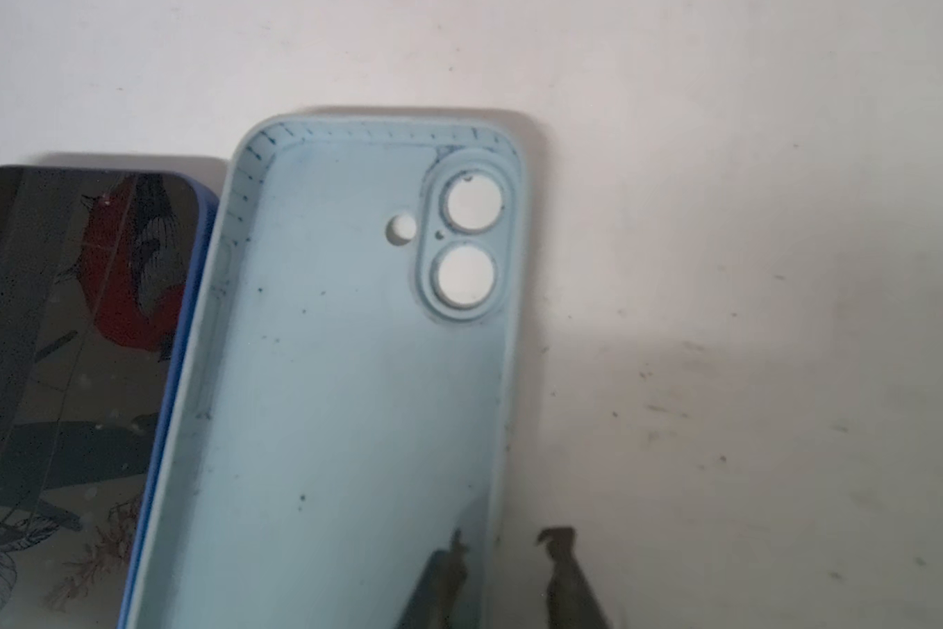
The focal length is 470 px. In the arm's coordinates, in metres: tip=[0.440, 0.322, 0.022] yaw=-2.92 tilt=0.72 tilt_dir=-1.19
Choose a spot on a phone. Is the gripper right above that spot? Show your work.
Phone: at (39, 402)
Where the gripper would land: (500, 564)
Error right in the image ≈ -0.108 m
Error up in the image ≈ 0.032 m
Image right, in the arm's axes = (cos(yaw), sin(yaw)) = (cos(-2.92), sin(-2.92)) = (-0.976, -0.220)
Image up, in the arm's axes = (-sin(yaw), cos(yaw)) = (0.220, -0.976)
Move = error right × image right + error up × image up = -0.108 × (-0.976, -0.220) + 0.032 × (0.220, -0.976) = (0.112, -0.007) m
Goal = tip + move = (0.440, 0.322) + (0.112, -0.007) = (0.552, 0.315) m
Length of the move = √(0.112² + (-0.007)²) = 0.112 m
Lined up (within 0.02 m)? 0.112 ≥ 0.02, so no
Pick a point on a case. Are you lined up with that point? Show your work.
Case: at (343, 402)
Where the gripper would land: (500, 564)
Error right in the image ≈ -0.037 m
Error up in the image ≈ 0.032 m
Image right, in the arm's axes = (cos(yaw), sin(yaw)) = (cos(-2.92), sin(-2.92)) = (-0.976, -0.220)
Image up, in the arm's axes = (-sin(yaw), cos(yaw)) = (0.220, -0.976)
Move = error right × image right + error up × image up = -0.037 × (-0.976, -0.220) + 0.032 × (0.220, -0.976) = (0.043, -0.023) m
Goal = tip + move = (0.440, 0.322) + (0.043, -0.023) = (0.483, 0.299) m
Length of the move = √(0.043² + (-0.023)²) = 0.049 m
Lined up (within 0.02 m)? 0.049 ≥ 0.02, so no
